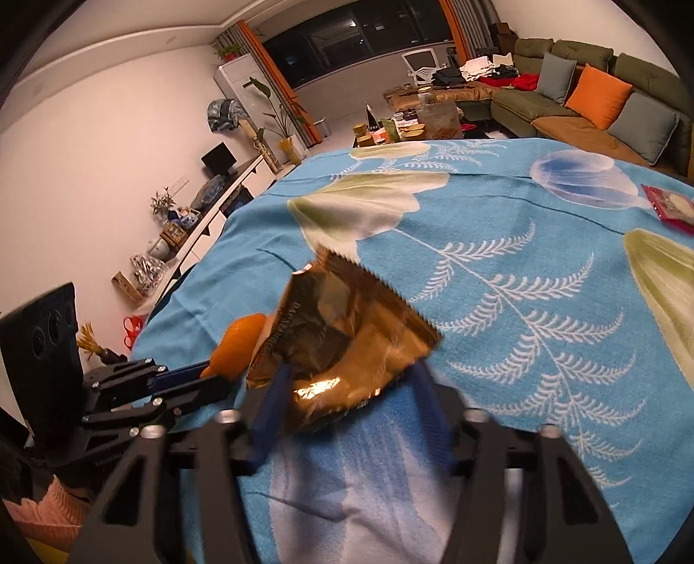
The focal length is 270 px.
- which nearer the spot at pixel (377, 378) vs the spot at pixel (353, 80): the spot at pixel (377, 378)
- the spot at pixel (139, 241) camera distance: 150.0 cm
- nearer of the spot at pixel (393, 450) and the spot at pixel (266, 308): the spot at pixel (393, 450)
